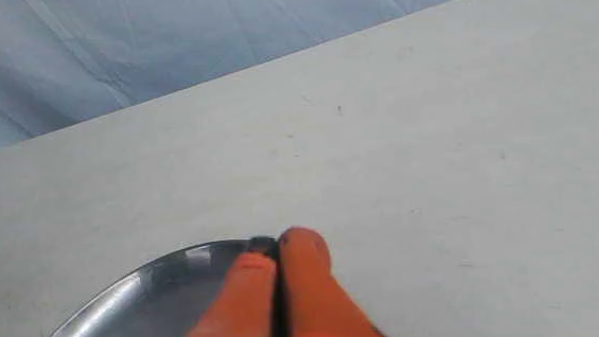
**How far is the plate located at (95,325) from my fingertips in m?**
0.335 metres.

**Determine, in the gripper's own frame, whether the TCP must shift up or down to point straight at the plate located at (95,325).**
Down.

